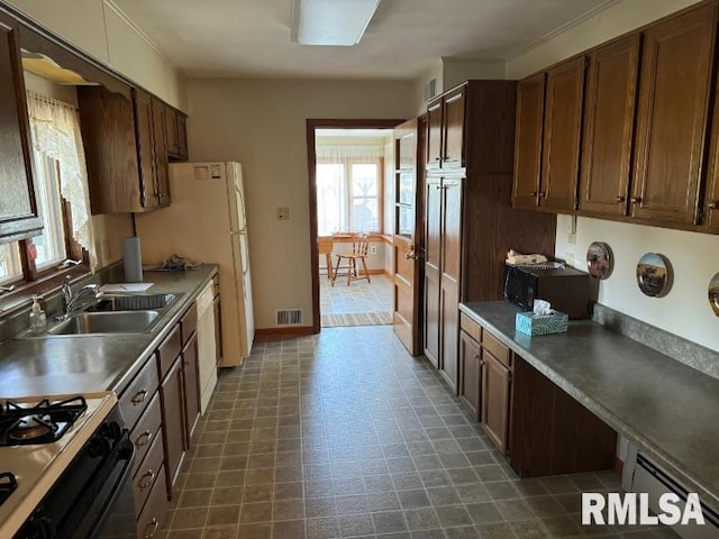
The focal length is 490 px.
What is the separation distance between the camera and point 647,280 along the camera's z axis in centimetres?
237

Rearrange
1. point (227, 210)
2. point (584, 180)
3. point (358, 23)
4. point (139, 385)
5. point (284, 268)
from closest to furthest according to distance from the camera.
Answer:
point (139, 385), point (584, 180), point (358, 23), point (227, 210), point (284, 268)

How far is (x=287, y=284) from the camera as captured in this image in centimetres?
503

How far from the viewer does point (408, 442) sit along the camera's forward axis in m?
3.02

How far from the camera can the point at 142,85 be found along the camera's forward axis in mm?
3199

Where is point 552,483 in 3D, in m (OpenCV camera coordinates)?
(1.02, 1.14, 2.59)

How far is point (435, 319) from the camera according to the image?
394 cm

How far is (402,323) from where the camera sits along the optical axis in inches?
188

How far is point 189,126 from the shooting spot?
463 centimetres

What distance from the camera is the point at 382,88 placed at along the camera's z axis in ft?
15.8

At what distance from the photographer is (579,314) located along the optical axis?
2.75 meters

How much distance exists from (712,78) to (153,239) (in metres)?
3.75

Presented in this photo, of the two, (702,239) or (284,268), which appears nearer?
(702,239)

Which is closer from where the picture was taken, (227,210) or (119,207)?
(119,207)

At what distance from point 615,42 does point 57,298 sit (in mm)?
2983

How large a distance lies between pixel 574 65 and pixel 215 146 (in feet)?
11.0

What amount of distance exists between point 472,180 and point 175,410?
2.22 meters

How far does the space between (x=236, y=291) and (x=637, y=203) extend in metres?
3.11

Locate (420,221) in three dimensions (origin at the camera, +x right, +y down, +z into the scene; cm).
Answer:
(52, -41, 418)

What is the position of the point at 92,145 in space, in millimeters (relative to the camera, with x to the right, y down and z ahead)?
(-1696, -789, 3098)

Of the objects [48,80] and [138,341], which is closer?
[138,341]

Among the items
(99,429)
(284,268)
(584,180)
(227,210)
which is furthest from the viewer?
(284,268)

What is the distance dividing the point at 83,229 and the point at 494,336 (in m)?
2.54
